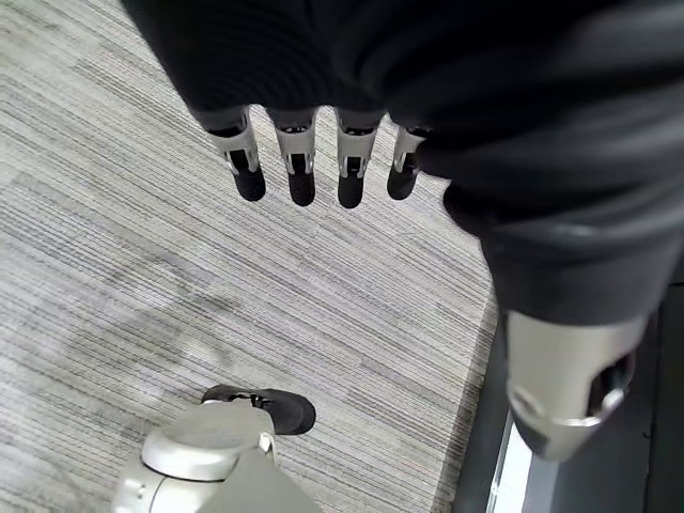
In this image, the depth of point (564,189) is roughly 50mm.
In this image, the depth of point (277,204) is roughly 663mm.
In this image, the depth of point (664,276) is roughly 63mm.
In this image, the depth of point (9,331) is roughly 482mm.
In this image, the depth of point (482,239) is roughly 66mm.
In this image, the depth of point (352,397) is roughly 632mm.
